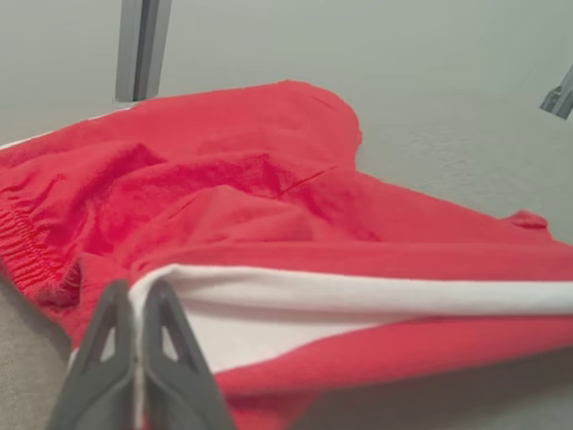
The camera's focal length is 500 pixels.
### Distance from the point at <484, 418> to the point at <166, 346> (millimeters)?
186 mm

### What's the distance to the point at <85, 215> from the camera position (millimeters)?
223 mm

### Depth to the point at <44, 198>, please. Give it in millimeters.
216 mm

